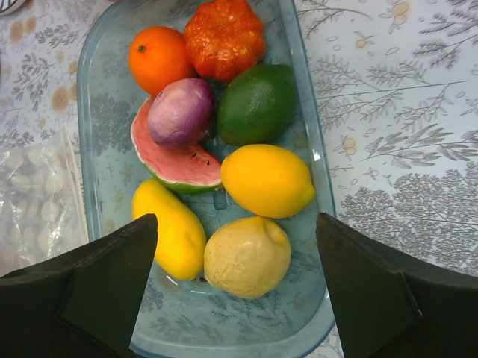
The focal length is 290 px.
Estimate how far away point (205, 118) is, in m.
0.280
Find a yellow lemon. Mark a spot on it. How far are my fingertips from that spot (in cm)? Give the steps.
Where the fingertips would meet: at (236, 220), depth ≈ 14.9 cm
Yellow lemon: at (264, 177), depth ≈ 24.5 cm
Ahead = object depth - fingertip depth = 24.5 - 14.9 = 9.6 cm
Right of the fingertips ≈ 2.3 cm
Down from the fingertips ≈ -2.3 cm
Straight-line distance = √(ahead² + right² + down²) = √(9.6² + 2.3² + (-2.3)²) = 10.1 cm
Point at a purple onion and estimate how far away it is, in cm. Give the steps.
Location: (181, 111)
Edges: (180, 80), (180, 148)
Span in pixels = 148 - 80 = 68 px
Physical span ≈ 6.5 cm
Depth = focal length × physical span / span in pixels = 290 × 6.5 / 68 = 27.7 cm
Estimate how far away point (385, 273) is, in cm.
7.8
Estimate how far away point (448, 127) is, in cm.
25.0
